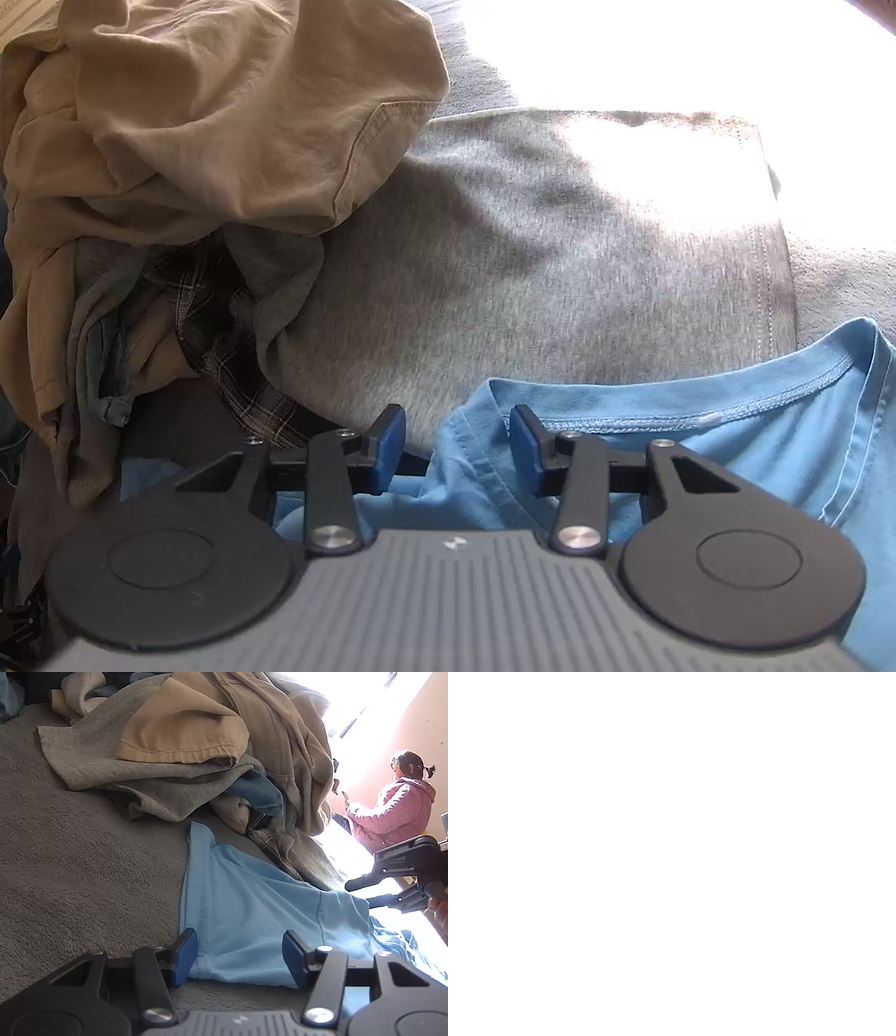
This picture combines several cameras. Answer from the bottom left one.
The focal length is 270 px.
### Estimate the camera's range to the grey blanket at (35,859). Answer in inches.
5.1 inches

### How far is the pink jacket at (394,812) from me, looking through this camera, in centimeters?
118.3 centimeters

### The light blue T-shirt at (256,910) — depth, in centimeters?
20.8 centimeters

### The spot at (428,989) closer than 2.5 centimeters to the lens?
no

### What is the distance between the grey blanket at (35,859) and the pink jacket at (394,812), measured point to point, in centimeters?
144.5 centimeters

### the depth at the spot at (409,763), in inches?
48.5 inches

